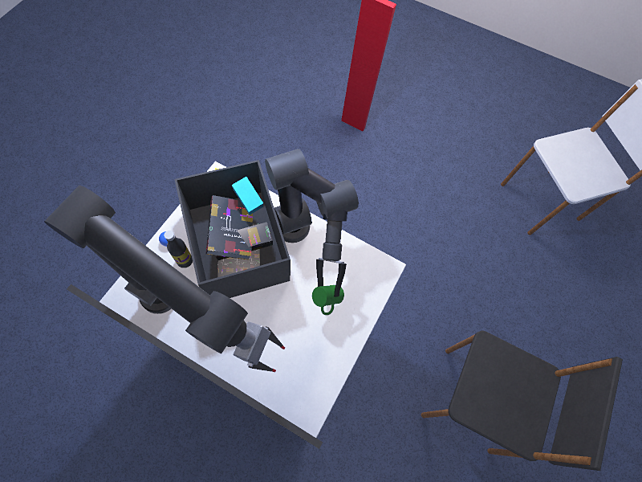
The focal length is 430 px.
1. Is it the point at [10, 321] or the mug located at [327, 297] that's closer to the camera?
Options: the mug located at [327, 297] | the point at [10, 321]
the mug located at [327, 297]
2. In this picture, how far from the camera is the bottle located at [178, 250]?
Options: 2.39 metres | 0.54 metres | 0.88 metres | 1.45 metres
1.45 metres
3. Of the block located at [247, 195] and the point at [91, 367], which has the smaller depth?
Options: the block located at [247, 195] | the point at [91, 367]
the block located at [247, 195]
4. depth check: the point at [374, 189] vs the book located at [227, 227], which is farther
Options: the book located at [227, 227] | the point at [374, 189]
the point at [374, 189]
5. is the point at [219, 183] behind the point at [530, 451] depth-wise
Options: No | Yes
No
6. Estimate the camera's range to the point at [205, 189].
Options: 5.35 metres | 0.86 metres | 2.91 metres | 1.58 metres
1.58 metres
